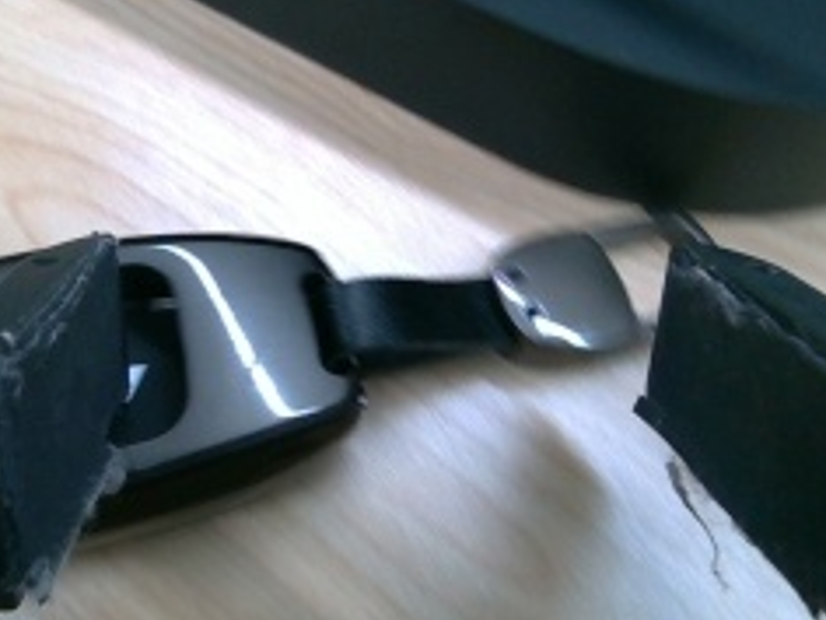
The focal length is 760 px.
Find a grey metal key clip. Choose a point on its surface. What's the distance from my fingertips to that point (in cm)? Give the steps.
Where the fingertips would meet: pixel (384, 303), depth ≈ 11.2 cm
Grey metal key clip: pixel (558, 285), depth ≈ 11.8 cm
Forward = object depth - fingertip depth = 11.8 - 11.2 = 0.6 cm
Right of the fingertips ≈ 2.7 cm
Down from the fingertips ≈ -0.2 cm
Straight-line distance = √(forward² + right² + down²) = √(0.6² + 2.7² + (-0.2)²) = 2.8 cm
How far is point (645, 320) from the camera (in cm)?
12.5
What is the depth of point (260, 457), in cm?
9.9
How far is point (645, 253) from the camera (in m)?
0.132
